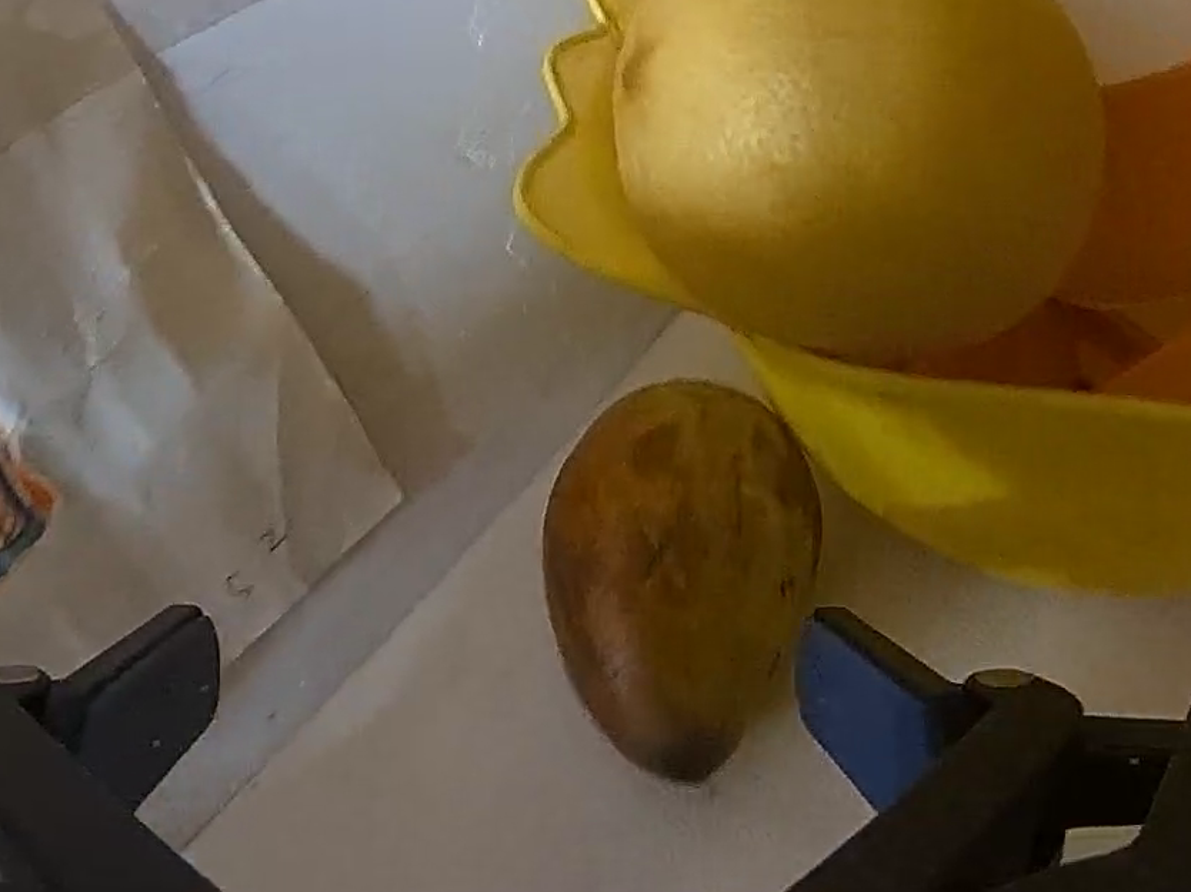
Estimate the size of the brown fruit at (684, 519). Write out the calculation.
True size ≈ 7.2 cm
Edges: (656, 775), (700, 379)
Size in the image = √((700 - 656)² + (775 - 379)²) = 398 px
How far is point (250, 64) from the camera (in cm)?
18.7
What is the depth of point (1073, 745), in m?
0.076
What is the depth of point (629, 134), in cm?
11.6
